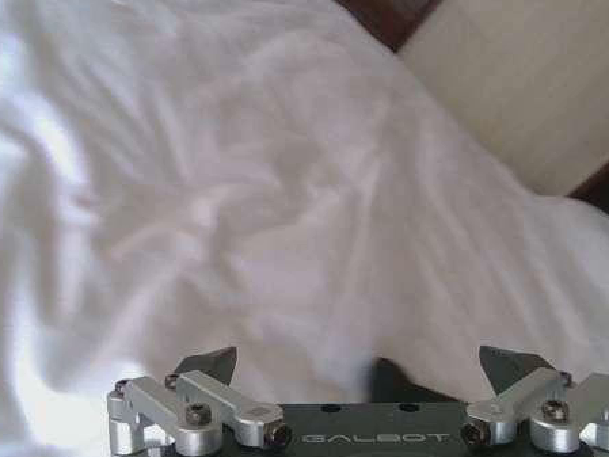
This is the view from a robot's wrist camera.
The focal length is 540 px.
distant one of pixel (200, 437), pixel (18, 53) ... Pixel (18, 53).
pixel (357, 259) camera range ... 482 millimetres.
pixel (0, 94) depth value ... 341 millimetres.
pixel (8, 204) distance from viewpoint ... 291 millimetres.
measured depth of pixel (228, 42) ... 689 millimetres.
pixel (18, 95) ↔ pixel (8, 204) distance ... 94 millimetres.
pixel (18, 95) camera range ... 347 millimetres.
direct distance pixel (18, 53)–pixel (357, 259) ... 304 millimetres.
